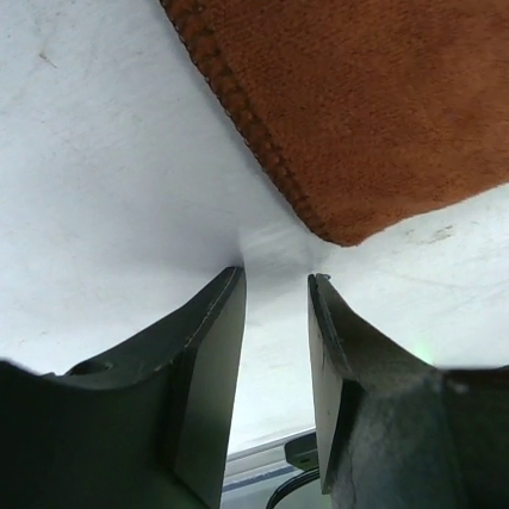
fingertip-to-brown towel seen at column 397, row 76 lateral offset: right: 2.8 centimetres
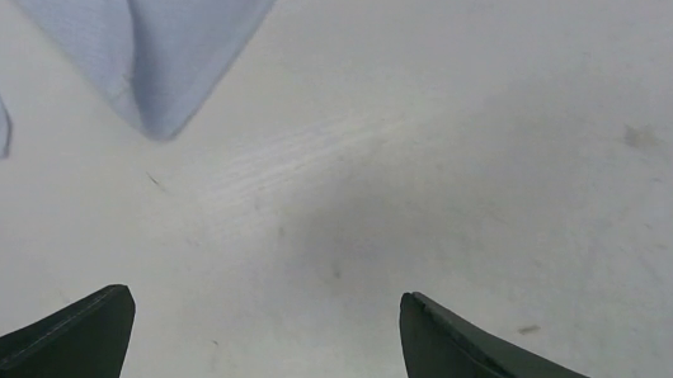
fingertip-to-blue towel seen at column 151, row 12 lateral offset: left: 8.0 centimetres
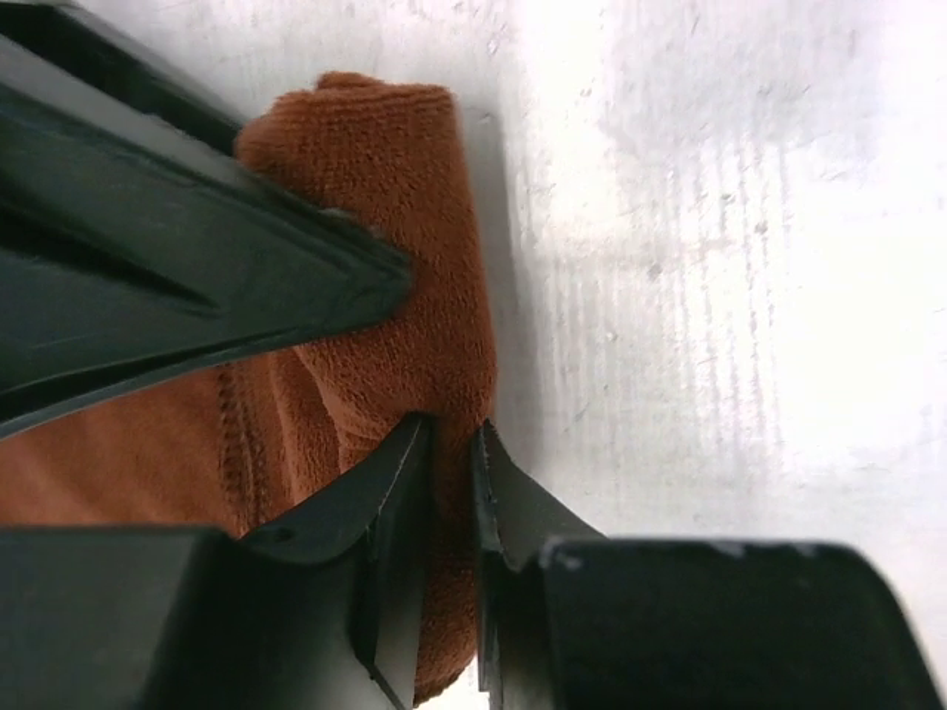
fingertip-to-brown towel seen at column 228, row 444 lateral offset: left: 7.6 centimetres
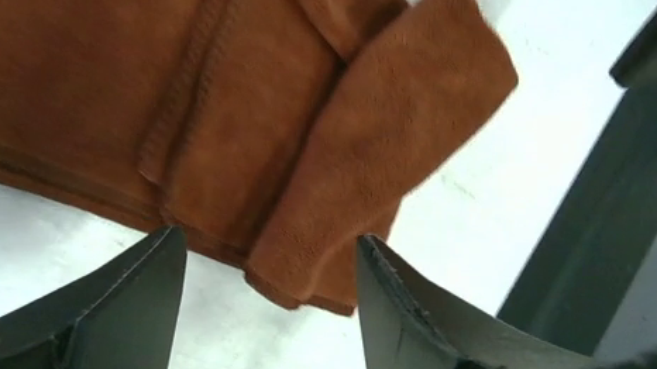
fingertip-to-brown towel seen at column 83, row 23 lateral offset: left: 7.1 centimetres
